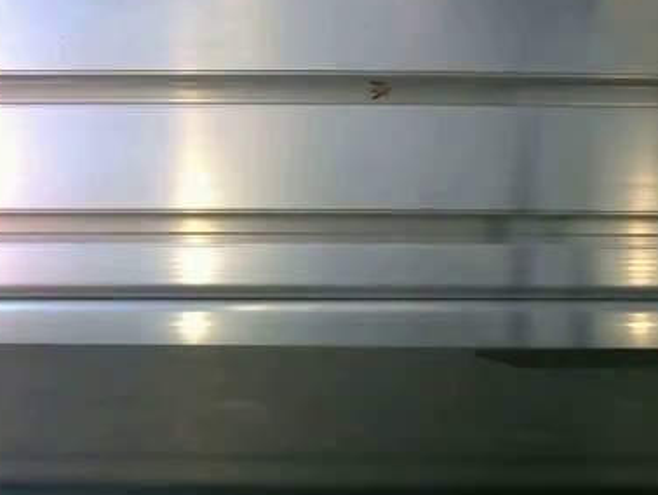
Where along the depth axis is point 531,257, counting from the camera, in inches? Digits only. 8.3
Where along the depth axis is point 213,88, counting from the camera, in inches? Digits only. 8.3
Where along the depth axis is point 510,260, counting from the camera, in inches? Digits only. 8.3
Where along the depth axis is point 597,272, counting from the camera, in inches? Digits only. 8.3
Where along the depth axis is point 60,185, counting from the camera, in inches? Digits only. 8.4
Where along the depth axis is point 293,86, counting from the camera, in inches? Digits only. 8.3
